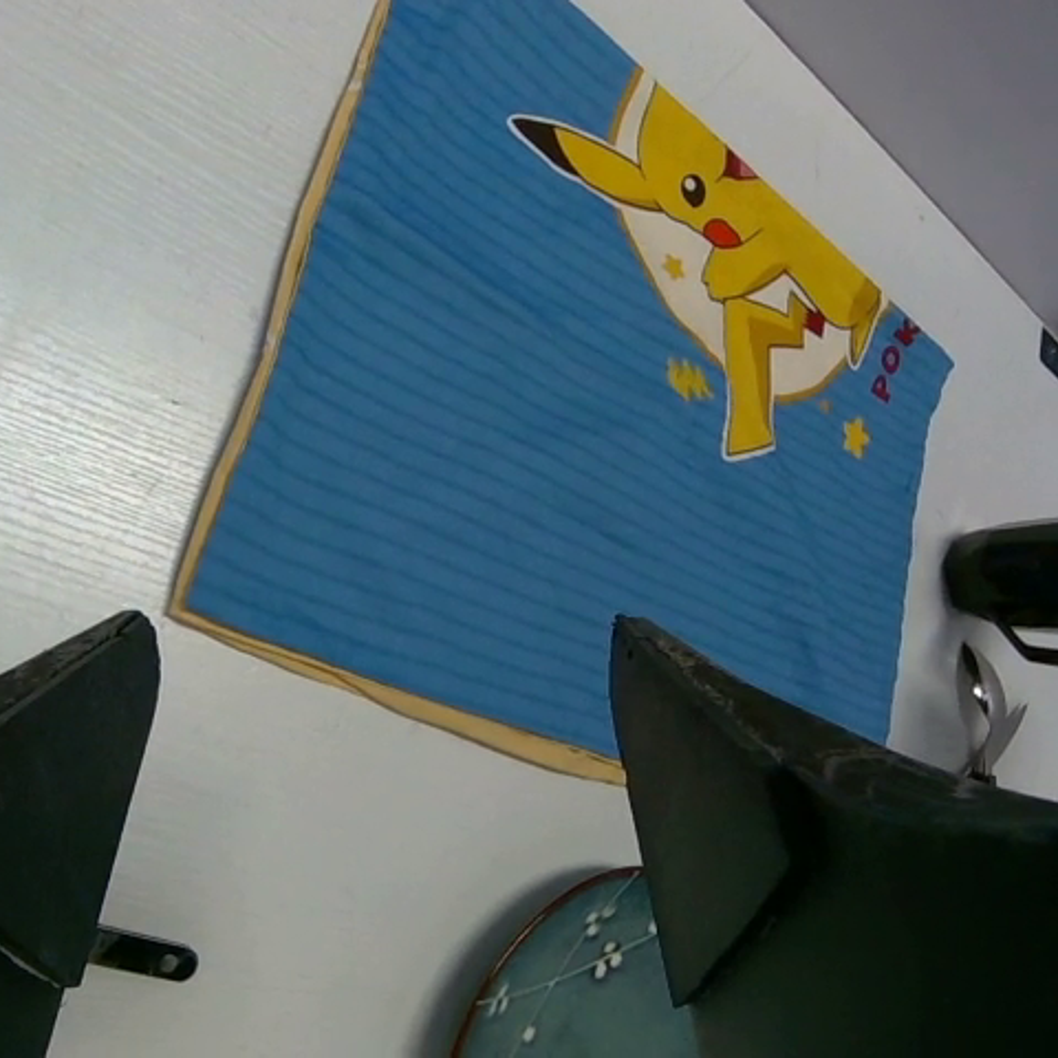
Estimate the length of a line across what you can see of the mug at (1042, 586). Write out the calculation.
Physical size ≈ 9.6 cm
Endpoints: (1035, 524), (1051, 664)
Size in pixels = √((1051 - 1035)² + (664 - 524)²) = 141 px
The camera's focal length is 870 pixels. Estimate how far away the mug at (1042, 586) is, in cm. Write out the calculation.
Distance from the camera = focal length × physical size / size in pixels = 870 × 9.6 / 141 = 59.2 cm
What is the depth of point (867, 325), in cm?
58.7
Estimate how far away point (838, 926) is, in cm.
6.8
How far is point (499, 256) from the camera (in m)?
0.422
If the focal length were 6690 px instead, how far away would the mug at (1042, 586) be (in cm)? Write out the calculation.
Distance from the camera = focal length × physical size / size in pixels = 6690 × 9.6 / 141 = 455.5 cm
